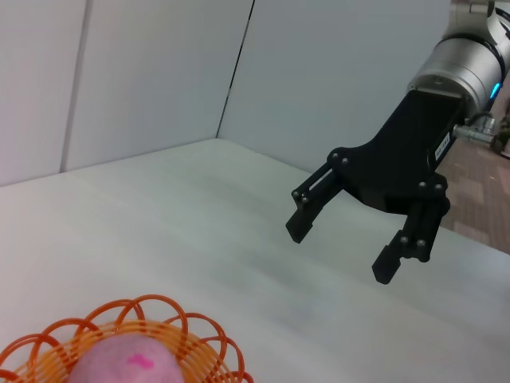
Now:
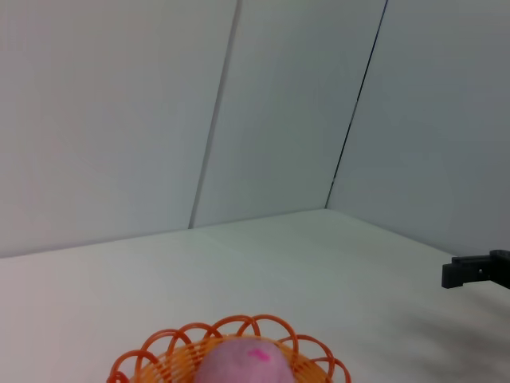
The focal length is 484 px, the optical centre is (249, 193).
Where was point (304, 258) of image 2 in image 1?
[194, 201]
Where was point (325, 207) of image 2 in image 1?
[216, 136]
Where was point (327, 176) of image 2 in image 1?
[217, 104]
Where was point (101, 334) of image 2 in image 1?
out of view
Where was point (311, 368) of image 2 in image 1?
[201, 348]
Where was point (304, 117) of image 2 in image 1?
[189, 40]
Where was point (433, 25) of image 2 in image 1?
out of view
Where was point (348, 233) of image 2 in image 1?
[239, 166]
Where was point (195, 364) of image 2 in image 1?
[67, 366]
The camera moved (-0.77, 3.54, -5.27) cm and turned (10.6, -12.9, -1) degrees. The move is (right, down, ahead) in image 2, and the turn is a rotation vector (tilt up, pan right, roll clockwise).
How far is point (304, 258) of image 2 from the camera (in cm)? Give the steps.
Same point in image 1: (194, 201)
Lens distortion: small
Corrected for the turn = (194, 201) rotated by (-10.6, 12.9, 1) degrees = (303, 292)
Shift in y = 292 - 258 = 34 px
Pixels from centre = 292 - 193 = 99 px
Depth = (focal length × move down - pixels from centre × move ahead) / shift = (484 × 3.54 - 99 × (-5.27)) / 34 = (1713.36 - (-521.73)) / 34 = 2235.09 / 34 = 65.7 cm
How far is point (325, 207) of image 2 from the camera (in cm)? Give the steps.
Same point in image 1: (216, 136)
Lens distortion: small
Corrected for the turn = (216, 136) rotated by (-10.6, 12.9, 1) degrees = (326, 227)
Shift in y = 227 - 207 = 20 px
Pixels from centre = 227 - 193 = 34 px
Depth = (focal length × move down - pixels from centre × move ahead) / shift = (484 × 3.54 - 34 × (-5.27)) / 20 = (1713.36 - (-179.18)) / 20 = 1892.54 / 20 = 94.6 cm
